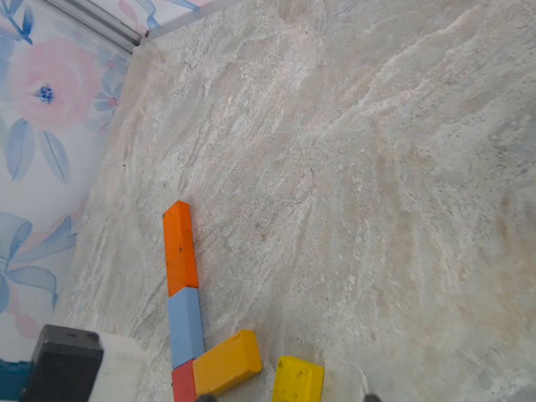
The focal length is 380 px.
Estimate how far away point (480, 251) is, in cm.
20.6
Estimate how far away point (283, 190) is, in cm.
31.7
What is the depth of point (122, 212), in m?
0.497
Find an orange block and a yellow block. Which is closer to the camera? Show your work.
Orange block: pixel (177, 217), depth ~ 38.4 cm
Yellow block: pixel (297, 384), depth ~ 24.1 cm
Comparison: 24.1 < 38.4
Closer: yellow block
